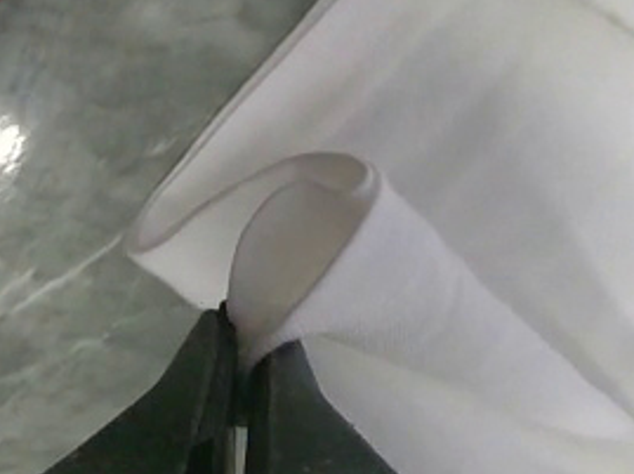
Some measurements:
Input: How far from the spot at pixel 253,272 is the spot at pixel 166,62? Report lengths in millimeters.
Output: 71 mm
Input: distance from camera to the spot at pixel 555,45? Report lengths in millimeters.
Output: 205 mm
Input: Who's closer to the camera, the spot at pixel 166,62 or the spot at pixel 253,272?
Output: the spot at pixel 253,272
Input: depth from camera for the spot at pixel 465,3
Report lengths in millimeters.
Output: 198 mm
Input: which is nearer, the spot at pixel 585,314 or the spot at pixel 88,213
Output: the spot at pixel 88,213
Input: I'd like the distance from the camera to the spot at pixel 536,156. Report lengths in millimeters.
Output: 216 mm
